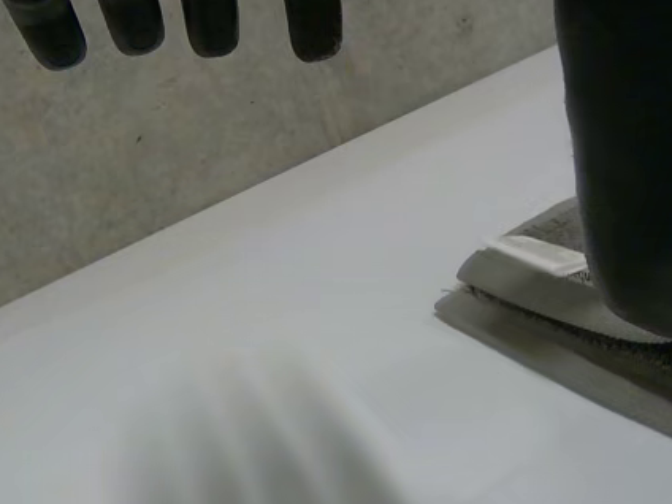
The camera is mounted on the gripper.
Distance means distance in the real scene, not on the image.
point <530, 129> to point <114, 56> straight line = 0.42 meters
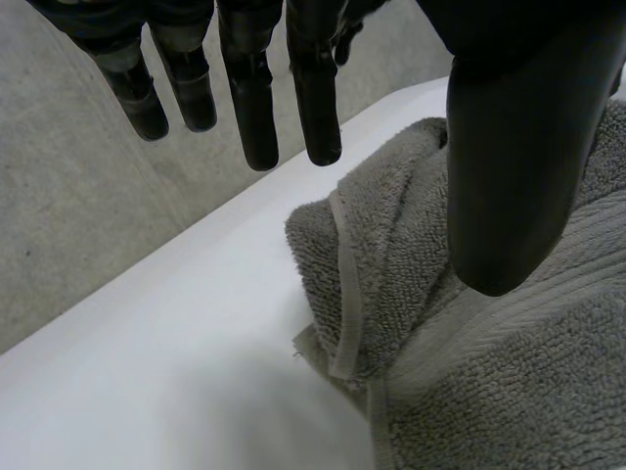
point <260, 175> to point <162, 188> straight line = 0.20 meters
